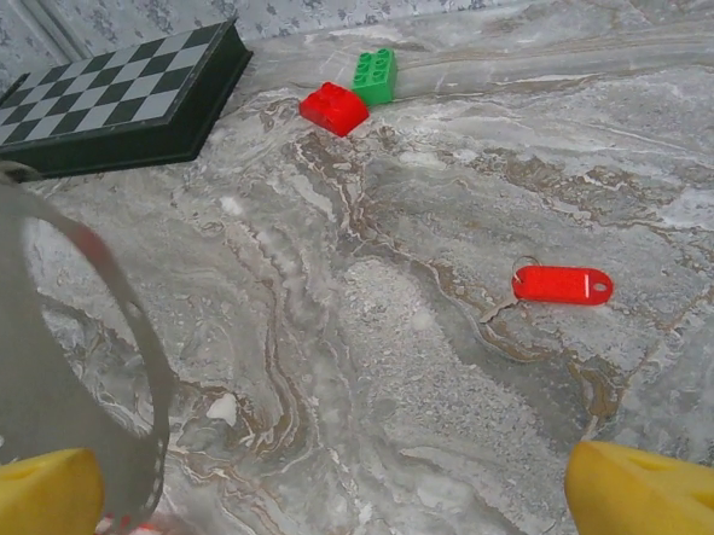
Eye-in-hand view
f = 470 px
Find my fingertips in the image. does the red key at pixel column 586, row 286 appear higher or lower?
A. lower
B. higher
B

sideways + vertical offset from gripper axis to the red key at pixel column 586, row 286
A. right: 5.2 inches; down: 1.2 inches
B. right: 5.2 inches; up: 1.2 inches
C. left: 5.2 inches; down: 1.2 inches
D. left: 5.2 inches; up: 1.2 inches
A

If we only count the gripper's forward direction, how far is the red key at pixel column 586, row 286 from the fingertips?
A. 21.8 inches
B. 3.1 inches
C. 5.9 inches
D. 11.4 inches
C

